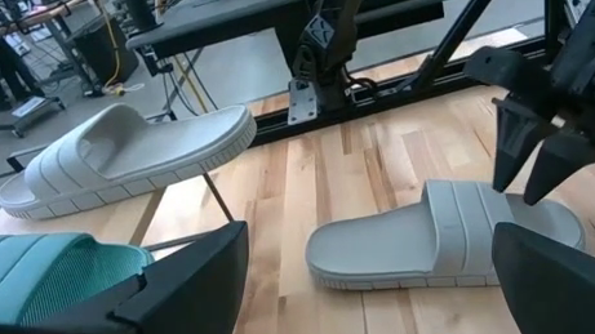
Is the spot at (260, 254) less than 10 inches from the camera? Return JSON. Answer: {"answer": false}
Is the spot at (13, 101) less than 200 inches from the camera? Return JSON. Answer: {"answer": true}
Is the spot at (380, 240) less than 10 inches from the camera? Return JSON. Answer: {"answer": false}
Is the spot at (374, 208) less than 10 inches from the camera? Return JSON. Answer: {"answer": false}
